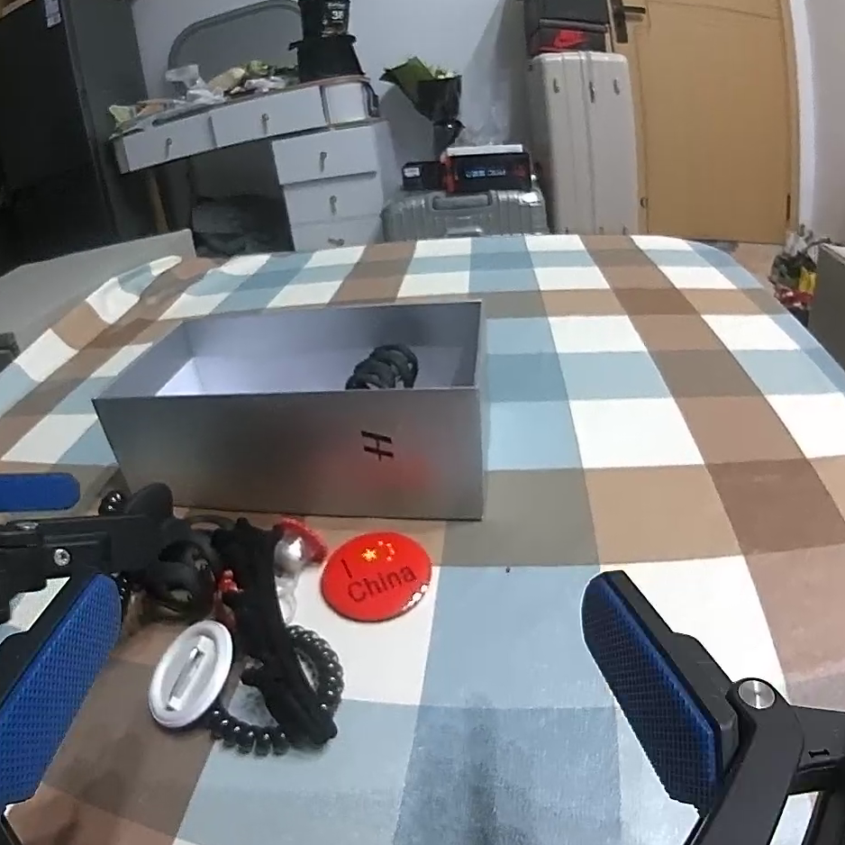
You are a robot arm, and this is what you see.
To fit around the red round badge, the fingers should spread 43 mm.
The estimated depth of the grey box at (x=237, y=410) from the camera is 230 mm.
